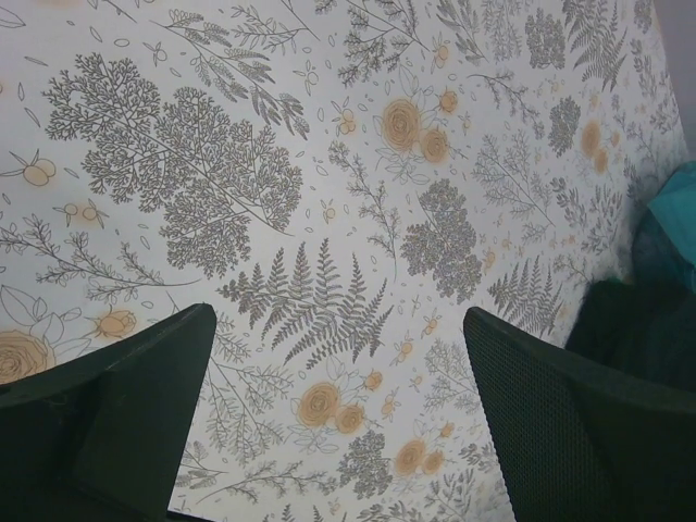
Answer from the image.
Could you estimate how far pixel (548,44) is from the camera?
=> It's about 0.413 meters away.
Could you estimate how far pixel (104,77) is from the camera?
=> It's about 0.224 meters away.
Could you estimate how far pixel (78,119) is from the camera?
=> It's about 0.221 meters away.
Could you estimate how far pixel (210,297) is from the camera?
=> It's about 0.282 meters away.
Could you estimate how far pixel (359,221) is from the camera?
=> It's about 0.335 meters away.
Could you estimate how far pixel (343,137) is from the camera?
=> It's about 0.310 meters away.
